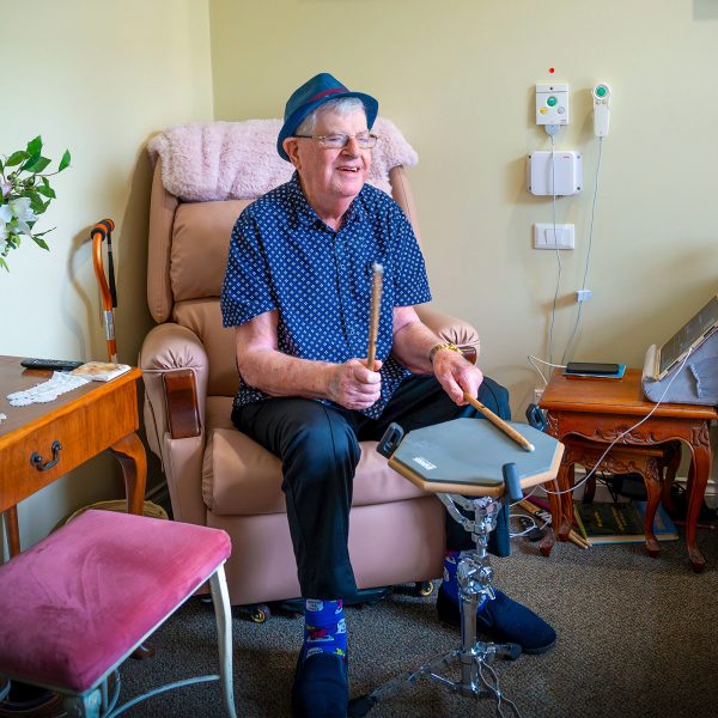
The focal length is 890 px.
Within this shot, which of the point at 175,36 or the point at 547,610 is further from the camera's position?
the point at 175,36

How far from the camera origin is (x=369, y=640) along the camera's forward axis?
1917 millimetres

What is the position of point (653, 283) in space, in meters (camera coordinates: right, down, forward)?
(0.82, -0.21, 2.46)

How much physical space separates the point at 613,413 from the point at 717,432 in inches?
21.0

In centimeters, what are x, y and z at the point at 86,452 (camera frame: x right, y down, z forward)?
(-49, 17, 159)

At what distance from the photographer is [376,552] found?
76.1 inches

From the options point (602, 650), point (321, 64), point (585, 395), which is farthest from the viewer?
point (321, 64)

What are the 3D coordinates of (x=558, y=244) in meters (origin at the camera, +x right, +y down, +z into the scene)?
(0.56, -0.32, 2.50)

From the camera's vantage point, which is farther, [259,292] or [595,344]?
[595,344]

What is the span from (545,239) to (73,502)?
1454mm

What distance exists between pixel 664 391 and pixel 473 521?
76 cm

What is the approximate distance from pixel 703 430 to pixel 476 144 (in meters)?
1.00

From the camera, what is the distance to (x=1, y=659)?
3.93ft

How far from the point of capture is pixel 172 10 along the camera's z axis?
2533 mm

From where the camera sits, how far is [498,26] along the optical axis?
7.95 ft

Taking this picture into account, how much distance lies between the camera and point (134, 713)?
1.70 m

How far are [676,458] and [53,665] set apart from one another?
5.66 feet

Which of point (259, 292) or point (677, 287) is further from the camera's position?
point (677, 287)

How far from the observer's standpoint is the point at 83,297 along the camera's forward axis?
2.22 meters

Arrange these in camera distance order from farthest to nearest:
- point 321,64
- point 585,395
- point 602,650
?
point 321,64
point 585,395
point 602,650

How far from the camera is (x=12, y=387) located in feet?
5.24

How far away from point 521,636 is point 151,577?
0.87 meters

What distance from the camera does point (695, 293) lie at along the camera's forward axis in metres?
2.43
